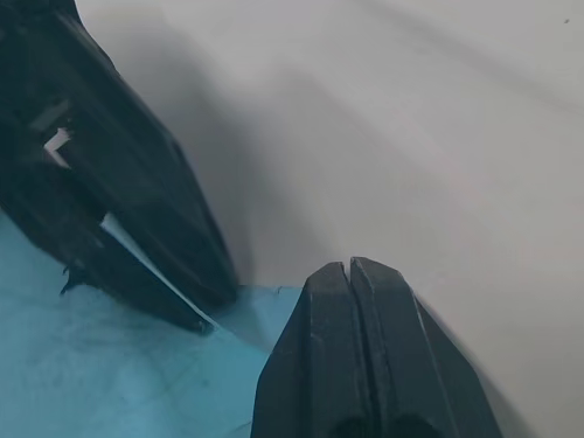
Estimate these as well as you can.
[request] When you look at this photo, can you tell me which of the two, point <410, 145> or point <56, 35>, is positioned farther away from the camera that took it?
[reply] point <410, 145>
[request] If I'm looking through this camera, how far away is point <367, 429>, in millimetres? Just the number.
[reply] 58
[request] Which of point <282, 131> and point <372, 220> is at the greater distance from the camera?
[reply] point <282, 131>
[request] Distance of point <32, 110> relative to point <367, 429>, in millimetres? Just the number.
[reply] 98
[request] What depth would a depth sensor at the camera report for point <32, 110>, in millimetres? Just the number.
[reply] 105
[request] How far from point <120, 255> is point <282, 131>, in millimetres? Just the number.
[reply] 65
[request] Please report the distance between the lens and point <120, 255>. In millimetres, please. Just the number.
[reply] 100
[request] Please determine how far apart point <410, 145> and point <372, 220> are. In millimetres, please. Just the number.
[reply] 27
